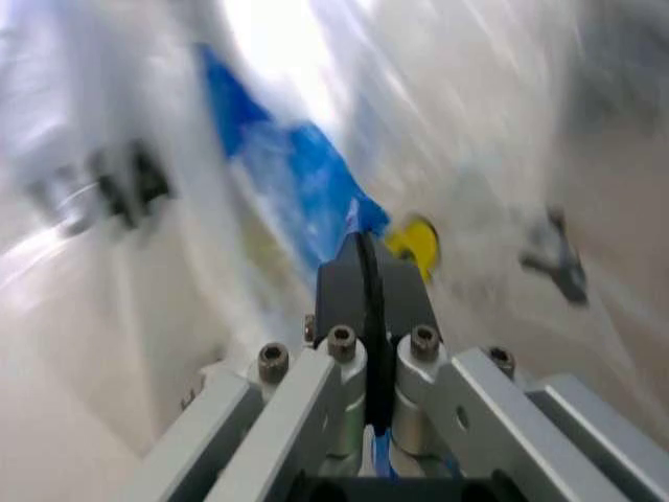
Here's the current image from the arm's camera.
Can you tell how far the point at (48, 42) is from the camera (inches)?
6.7
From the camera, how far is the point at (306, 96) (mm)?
191
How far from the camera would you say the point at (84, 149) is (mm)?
187
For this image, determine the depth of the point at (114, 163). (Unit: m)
0.195
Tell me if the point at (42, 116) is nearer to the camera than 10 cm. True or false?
false
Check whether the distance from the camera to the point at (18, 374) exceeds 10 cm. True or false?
true
